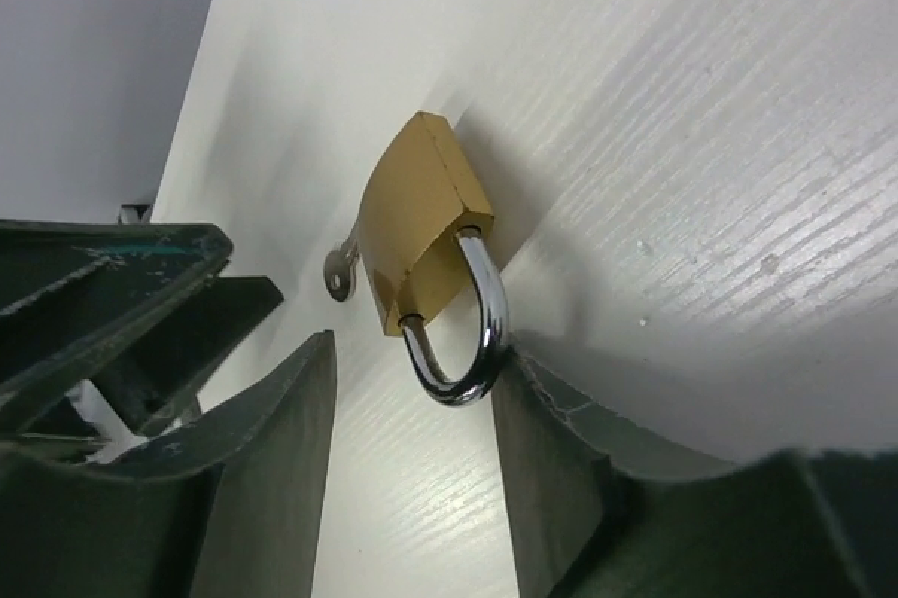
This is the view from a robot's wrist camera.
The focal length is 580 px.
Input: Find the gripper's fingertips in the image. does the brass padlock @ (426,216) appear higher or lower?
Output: higher
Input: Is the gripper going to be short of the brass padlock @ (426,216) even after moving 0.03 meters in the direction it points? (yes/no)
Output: no
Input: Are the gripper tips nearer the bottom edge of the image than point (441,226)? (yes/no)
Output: yes
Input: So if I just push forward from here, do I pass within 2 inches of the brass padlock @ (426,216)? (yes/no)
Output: yes
